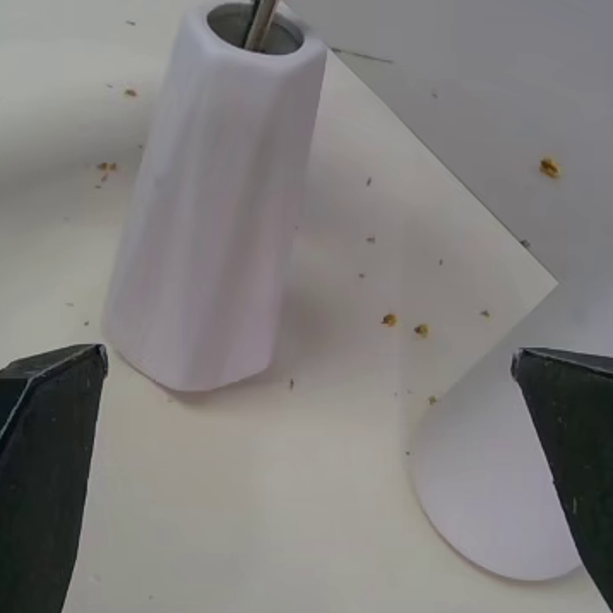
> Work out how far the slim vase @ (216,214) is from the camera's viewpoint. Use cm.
Approximately 21.8 cm.
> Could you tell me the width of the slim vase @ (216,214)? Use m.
Around 0.056 m, I'd say.
